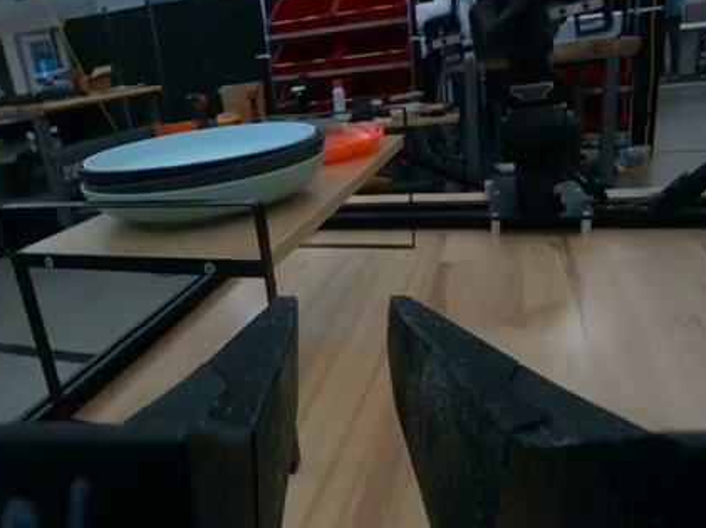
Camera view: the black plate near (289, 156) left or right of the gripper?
left
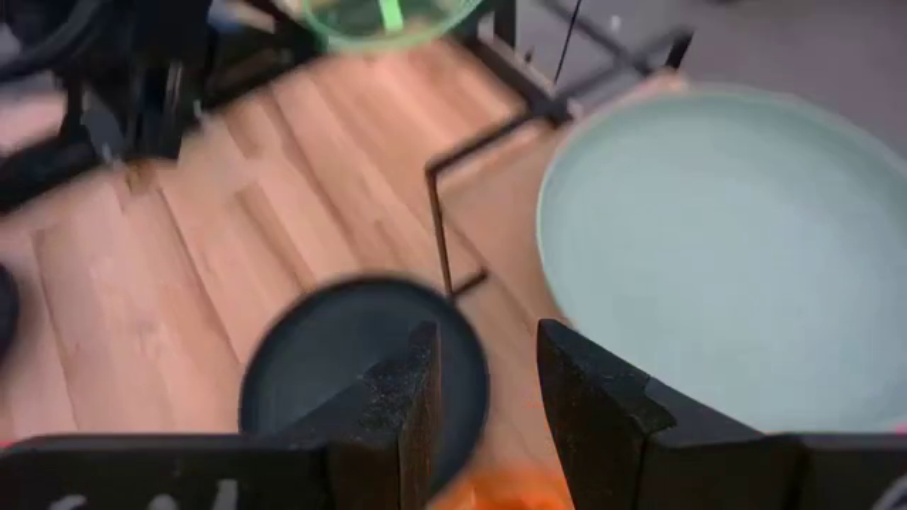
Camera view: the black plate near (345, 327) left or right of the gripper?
left
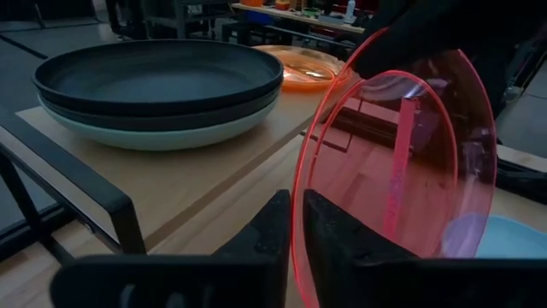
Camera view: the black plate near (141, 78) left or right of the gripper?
left
